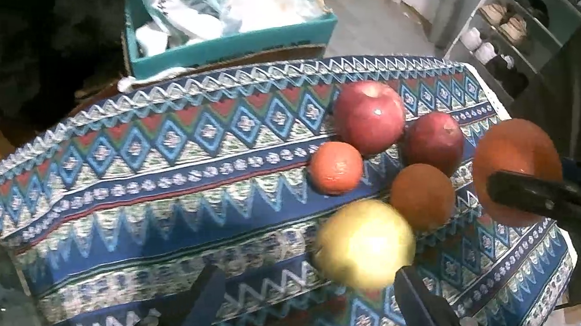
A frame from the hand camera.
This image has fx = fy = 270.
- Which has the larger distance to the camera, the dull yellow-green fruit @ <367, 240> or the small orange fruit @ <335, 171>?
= small orange fruit
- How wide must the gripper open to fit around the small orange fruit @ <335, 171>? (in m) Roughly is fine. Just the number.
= 0.05
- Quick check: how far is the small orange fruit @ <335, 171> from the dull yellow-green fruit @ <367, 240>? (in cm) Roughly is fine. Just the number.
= 7
